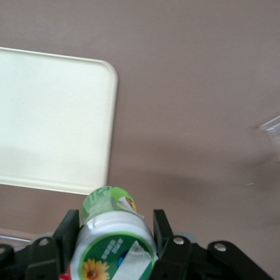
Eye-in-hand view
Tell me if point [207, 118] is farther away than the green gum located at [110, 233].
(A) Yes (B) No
A
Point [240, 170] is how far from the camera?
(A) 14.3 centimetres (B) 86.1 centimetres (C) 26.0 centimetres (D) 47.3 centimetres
D
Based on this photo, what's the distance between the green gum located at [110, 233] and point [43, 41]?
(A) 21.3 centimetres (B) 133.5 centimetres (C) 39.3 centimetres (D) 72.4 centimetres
C
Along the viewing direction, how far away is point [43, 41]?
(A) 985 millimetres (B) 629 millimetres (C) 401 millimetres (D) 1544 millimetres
C
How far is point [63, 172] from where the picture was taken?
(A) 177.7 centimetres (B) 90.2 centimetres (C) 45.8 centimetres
C
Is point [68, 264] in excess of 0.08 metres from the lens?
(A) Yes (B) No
A
